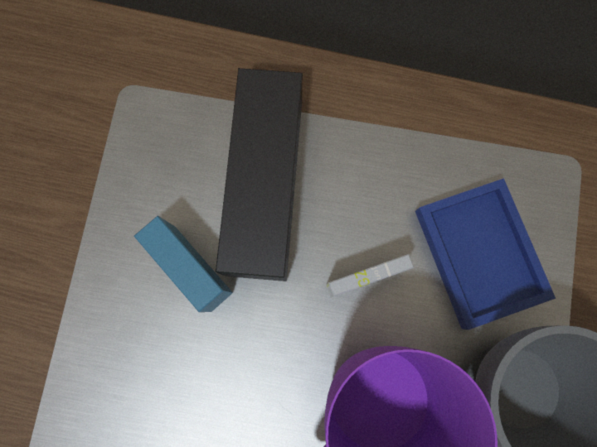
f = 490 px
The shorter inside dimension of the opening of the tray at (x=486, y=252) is 5.6 cm.
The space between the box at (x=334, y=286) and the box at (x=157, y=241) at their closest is 7.1 cm.
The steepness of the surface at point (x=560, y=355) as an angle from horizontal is 69 deg.
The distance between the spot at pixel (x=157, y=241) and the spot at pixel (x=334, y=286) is 12.5 cm.
